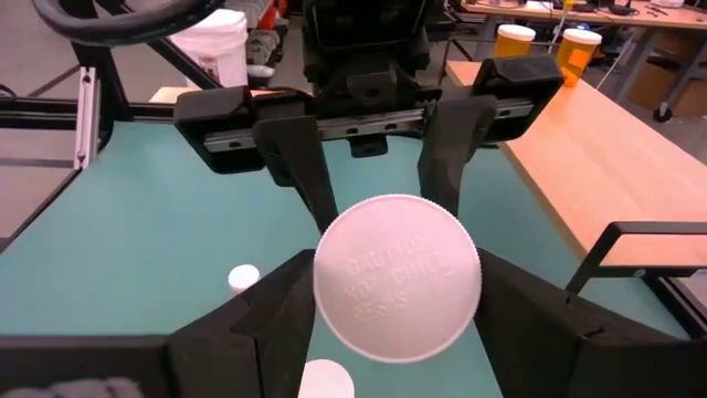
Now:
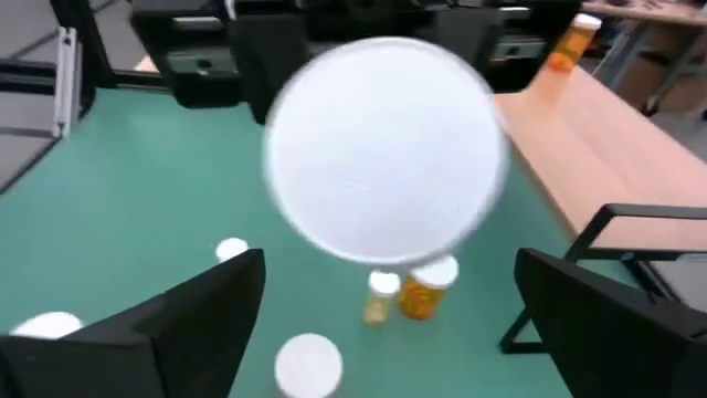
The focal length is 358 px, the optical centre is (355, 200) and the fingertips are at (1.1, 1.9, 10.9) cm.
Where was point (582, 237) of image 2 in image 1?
[591, 255]
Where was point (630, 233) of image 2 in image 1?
[640, 251]
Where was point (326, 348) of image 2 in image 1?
[339, 372]
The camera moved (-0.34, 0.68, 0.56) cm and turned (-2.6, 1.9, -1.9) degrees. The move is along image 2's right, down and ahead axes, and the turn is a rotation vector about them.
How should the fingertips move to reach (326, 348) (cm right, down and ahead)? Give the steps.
In image 1: (339, 372)
Lens distortion: small
Corrected for the turn = (339, 372) rotated by (2.6, -1.9, 1.9) degrees = (322, 352)
Disparity in x = 322 − 326 = -4 px, too small to triangulate
Depth ≈ 24.7 cm
Right of the camera = (x − centre x) × depth ÷ focal length = (326 − 355) × 24.7 ÷ 358 = -2.0 cm
Down from the camera = (y − centre y) × depth ÷ focal length = (348 − 200) × 24.7 ÷ 358 = 10.2 cm
Offset = (right, down, depth) − fingertips = (-2.0, 10.2, 24.7) − (1.1, 1.9, 10.9) = (-3.1, 8.3, 13.8) cm
Between the fingers? no
